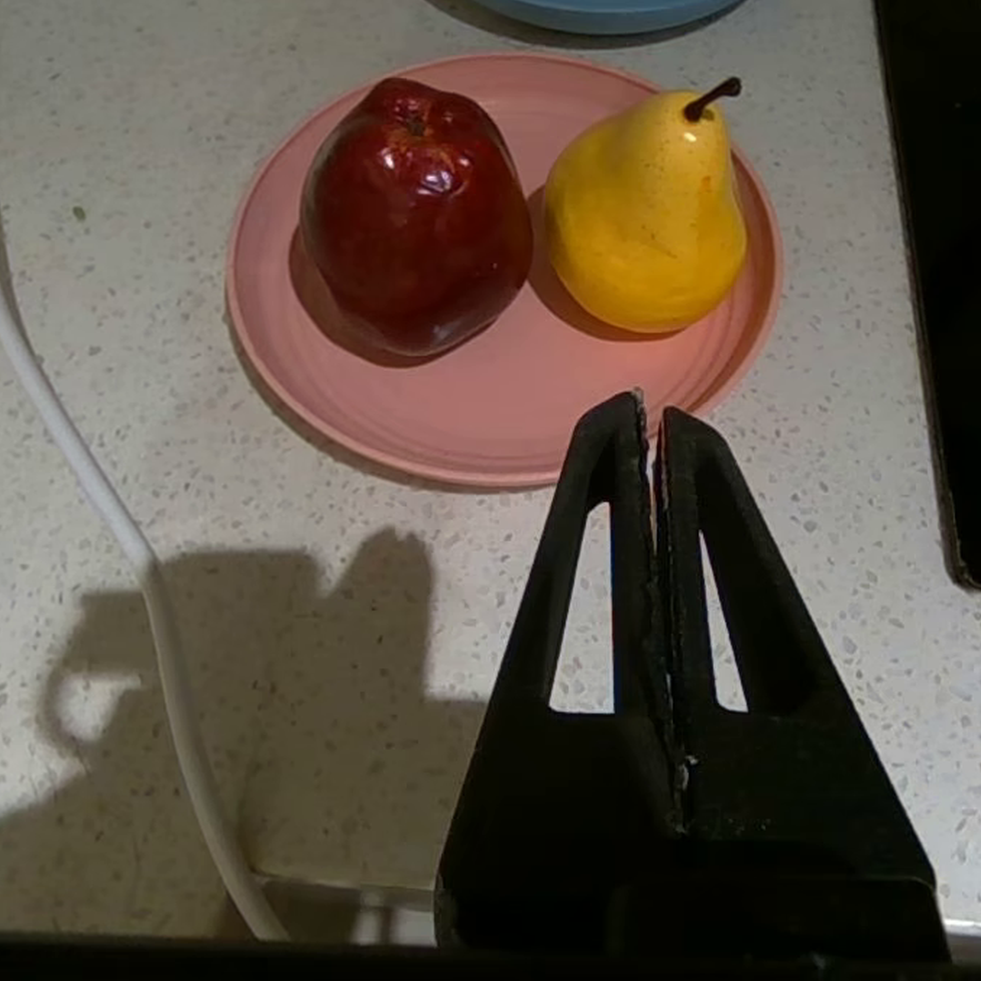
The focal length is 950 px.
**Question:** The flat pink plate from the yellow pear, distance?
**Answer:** About 86 mm.

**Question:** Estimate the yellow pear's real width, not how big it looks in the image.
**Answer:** About 64 mm.

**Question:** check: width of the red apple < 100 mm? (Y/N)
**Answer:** Y.

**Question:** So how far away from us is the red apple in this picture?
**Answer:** About 274 mm.

